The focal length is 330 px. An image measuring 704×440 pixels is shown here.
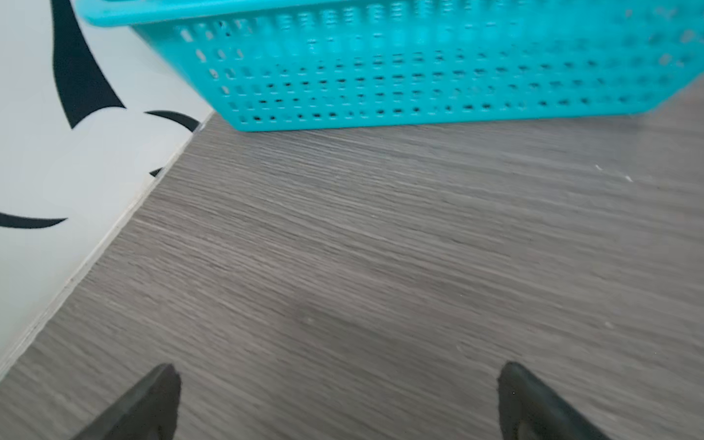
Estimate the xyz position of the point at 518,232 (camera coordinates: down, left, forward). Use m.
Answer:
(0.006, -0.088, 0.182)

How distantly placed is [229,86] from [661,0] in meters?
0.209

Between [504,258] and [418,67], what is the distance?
10.4 centimetres

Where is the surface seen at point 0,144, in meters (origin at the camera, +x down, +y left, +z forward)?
(-0.046, 0.229, 0.195)

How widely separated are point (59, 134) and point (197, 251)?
0.474ft

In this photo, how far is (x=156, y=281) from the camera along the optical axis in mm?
188

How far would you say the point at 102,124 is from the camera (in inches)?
9.72

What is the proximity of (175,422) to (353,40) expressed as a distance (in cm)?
16.2

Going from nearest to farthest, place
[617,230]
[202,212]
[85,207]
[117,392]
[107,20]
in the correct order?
[107,20], [117,392], [617,230], [202,212], [85,207]

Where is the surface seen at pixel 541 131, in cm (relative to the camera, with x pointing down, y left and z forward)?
(-5.3, -12.0, 21.6)

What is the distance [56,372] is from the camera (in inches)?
6.49

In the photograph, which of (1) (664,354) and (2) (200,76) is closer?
(1) (664,354)

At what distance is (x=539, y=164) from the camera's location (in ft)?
0.667

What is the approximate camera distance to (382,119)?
22.0 cm

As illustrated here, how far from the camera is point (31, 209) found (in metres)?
0.218

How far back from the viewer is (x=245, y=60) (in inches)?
6.80

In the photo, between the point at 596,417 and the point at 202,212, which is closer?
the point at 596,417

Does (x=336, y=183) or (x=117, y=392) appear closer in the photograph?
(x=117, y=392)

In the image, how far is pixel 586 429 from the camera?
0.244ft

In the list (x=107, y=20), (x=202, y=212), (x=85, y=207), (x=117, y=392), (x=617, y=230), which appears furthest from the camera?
(x=85, y=207)

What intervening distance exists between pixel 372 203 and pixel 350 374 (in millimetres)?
90

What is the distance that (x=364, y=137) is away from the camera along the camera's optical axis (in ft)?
0.756

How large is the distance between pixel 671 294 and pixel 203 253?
23.5 cm
